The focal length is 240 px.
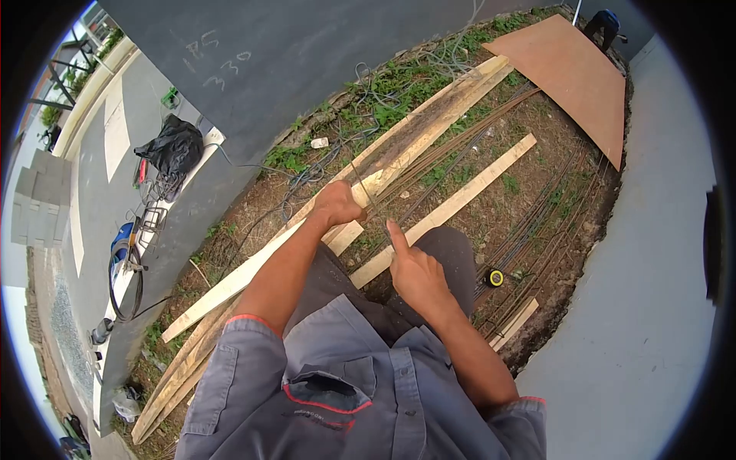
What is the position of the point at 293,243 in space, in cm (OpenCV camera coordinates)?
(-11.1, -0.1, 37.7)

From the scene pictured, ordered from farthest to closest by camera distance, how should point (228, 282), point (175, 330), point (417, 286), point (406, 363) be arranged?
point (175, 330) → point (228, 282) → point (417, 286) → point (406, 363)

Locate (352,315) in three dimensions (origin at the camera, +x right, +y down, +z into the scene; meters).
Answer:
(-0.020, 0.155, 0.501)

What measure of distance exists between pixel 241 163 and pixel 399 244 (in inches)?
24.75

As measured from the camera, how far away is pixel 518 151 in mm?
832

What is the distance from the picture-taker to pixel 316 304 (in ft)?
1.778

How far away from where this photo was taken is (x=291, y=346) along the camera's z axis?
0.479 meters

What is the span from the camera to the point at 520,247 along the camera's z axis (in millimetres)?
832

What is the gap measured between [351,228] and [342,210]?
1.118 feet

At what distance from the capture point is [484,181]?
812mm

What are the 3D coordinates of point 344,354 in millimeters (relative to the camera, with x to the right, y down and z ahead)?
(-35, 224, 445)

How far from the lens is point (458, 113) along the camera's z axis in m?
0.847

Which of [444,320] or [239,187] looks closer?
[444,320]

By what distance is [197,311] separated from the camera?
68.3 cm

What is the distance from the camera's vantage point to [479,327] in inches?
30.87

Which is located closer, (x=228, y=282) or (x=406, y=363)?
(x=406, y=363)

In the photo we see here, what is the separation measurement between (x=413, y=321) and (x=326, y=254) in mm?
304

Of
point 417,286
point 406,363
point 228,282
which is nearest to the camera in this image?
point 406,363

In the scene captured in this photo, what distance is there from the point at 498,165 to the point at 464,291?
2.033ft

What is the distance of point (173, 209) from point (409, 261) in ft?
2.351

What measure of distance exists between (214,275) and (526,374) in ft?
4.024

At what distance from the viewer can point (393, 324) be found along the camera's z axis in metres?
0.488
